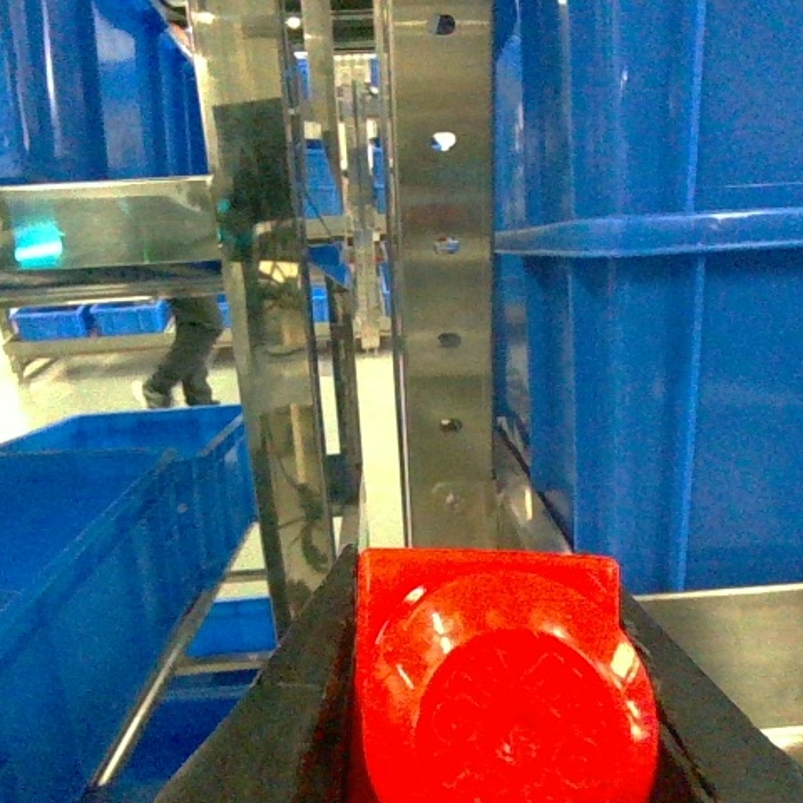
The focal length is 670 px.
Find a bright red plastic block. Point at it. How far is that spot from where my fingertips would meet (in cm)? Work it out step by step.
Where the fingertips would meet: at (465, 569), depth ≈ 10.1 cm
Bright red plastic block: at (502, 685), depth ≈ 6.5 cm
Ahead = object depth - fingertip depth = 6.5 - 10.1 = -3.6 cm
Right of the fingertips ≈ 0.0 cm
Down from the fingertips ≈ 0.3 cm
Straight-line distance = sqrt(ahead^2 + right^2 + down^2) = sqrt((-3.6)^2 + 0.0^2 + 0.3^2) = 3.6 cm
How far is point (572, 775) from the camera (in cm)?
6.3
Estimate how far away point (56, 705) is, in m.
0.443
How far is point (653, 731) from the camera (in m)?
0.065
